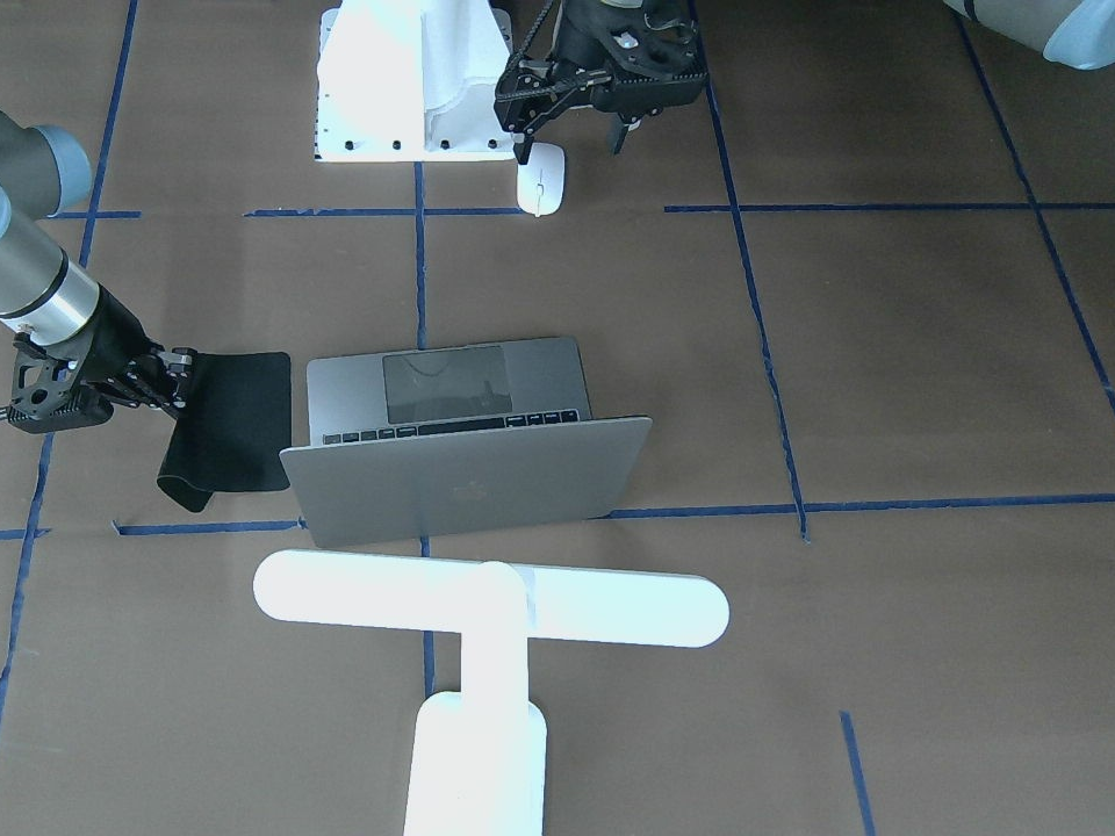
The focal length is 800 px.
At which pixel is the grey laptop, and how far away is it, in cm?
(455, 444), 65.3 cm
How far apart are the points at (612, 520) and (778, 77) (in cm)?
70.6
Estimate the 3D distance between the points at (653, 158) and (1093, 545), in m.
0.67
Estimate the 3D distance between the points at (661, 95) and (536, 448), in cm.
28.6
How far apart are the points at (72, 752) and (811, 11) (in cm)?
133.2
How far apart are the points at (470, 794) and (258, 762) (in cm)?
39.4
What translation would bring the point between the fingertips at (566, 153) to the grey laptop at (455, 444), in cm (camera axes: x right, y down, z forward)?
-9.9, 26.5, -8.5
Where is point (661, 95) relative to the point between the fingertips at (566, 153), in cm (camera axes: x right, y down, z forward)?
5.0, 1.4, -16.4
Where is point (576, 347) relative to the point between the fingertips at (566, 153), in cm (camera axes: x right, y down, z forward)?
3.2, 16.1, 18.8
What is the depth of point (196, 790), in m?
0.72
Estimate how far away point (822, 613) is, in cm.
81.3
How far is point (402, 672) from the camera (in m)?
0.77
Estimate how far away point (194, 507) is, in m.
0.82
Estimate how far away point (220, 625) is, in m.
0.78
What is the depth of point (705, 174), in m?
1.04
